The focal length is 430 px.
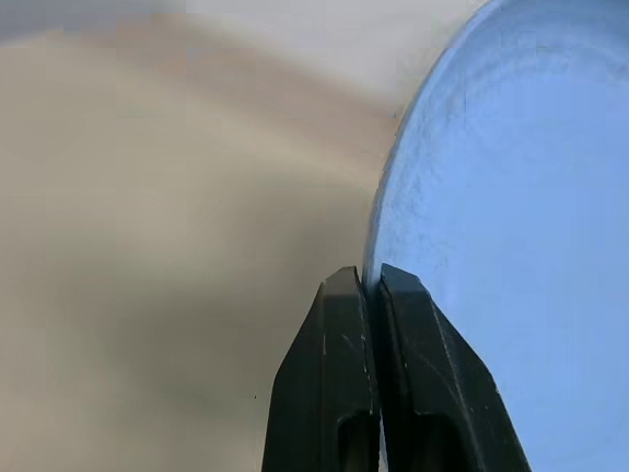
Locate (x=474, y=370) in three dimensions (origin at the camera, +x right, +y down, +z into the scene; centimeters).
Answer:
(2.5, 2.1, 6.6)

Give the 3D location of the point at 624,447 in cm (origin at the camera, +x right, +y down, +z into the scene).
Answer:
(11.1, 7.6, 14.9)

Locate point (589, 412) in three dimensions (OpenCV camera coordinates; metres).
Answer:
(0.096, 0.062, 0.146)

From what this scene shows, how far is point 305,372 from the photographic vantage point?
0.065m

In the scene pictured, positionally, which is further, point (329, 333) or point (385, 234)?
point (385, 234)

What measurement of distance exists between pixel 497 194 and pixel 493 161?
1.0 centimetres

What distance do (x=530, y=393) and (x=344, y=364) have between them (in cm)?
9.8

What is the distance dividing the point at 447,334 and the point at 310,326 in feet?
0.076

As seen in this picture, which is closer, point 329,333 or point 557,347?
point 329,333

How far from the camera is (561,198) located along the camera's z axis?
14.3 cm

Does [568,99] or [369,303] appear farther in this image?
[568,99]

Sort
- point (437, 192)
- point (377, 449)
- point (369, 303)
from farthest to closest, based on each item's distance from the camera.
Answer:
point (437, 192) → point (369, 303) → point (377, 449)

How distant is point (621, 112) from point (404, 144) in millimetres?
102

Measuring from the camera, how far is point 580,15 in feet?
0.456

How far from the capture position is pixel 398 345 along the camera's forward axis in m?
0.069

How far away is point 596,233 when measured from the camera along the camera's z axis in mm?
149

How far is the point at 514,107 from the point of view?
0.445ft

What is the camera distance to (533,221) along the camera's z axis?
0.452ft

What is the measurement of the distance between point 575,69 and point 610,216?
0.054 metres

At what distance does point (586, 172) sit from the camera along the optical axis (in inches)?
5.85

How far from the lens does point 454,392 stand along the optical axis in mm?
62

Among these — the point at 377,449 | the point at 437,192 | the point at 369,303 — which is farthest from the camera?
the point at 437,192

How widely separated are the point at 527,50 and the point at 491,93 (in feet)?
0.065
